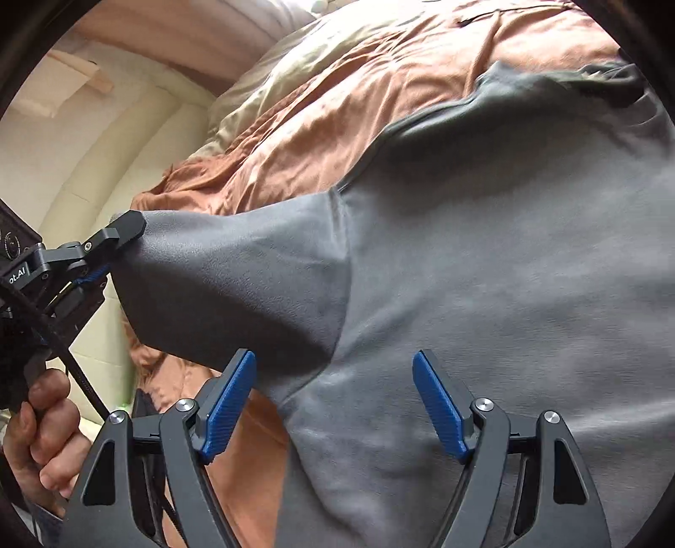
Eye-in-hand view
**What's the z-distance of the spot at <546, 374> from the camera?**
3.3 inches

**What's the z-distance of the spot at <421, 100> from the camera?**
7.7 inches

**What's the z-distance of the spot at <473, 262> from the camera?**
5.3 inches

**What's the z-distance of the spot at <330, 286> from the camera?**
7.5 inches

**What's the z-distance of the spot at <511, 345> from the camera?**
4.0 inches

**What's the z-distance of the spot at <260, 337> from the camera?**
6.9 inches

